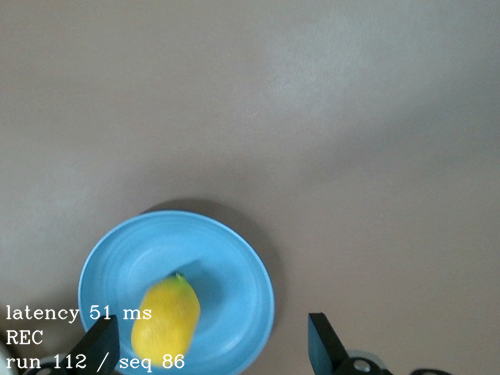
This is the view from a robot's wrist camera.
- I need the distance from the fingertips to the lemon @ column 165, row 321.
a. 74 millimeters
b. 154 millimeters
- b
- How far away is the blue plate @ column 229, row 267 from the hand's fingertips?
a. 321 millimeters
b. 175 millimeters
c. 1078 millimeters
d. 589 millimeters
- b
